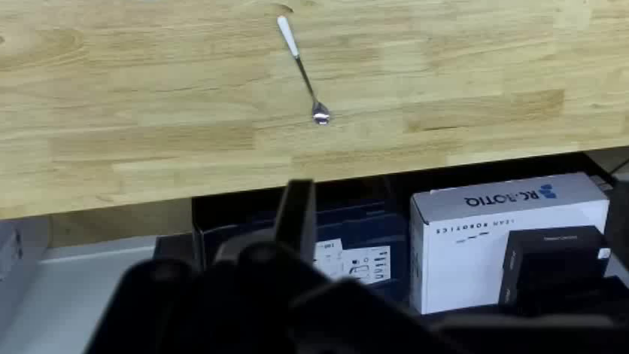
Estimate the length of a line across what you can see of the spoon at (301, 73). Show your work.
True size ≈ 17.0 cm
Edge pixels: (277, 19), (325, 124)
Apparent size = √((325 − 277)² + (124 − 19)²) = 115 px
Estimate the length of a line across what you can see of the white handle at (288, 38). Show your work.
True size ≈ 5.9 cm
Edge pixels: (280, 17), (296, 56)
Apparent size = √((296 − 280)² + (56 − 17)²) = 42 px
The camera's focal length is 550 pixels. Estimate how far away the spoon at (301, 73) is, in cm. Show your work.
Distance from the camera = focal length × true size ÷ apparent size = 550 × 17.0 ÷ 115 = 81.3 cm
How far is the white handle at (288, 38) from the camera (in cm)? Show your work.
Distance from the camera = focal length × true size ÷ apparent size = 550 × 5.9 ÷ 42 = 77.3 cm
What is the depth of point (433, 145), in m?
0.902
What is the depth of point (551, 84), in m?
0.897
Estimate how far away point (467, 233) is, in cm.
117.5
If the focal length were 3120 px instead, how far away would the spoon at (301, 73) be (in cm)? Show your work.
Distance from the camera = focal length × true size ÷ apparent size = 3120 × 17.0 ÷ 115 = 461.2 cm
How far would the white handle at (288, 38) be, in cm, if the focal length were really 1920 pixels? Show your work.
Distance from the camera = focal length × true size ÷ apparent size = 1920 × 5.9 ÷ 42 = 269.7 cm
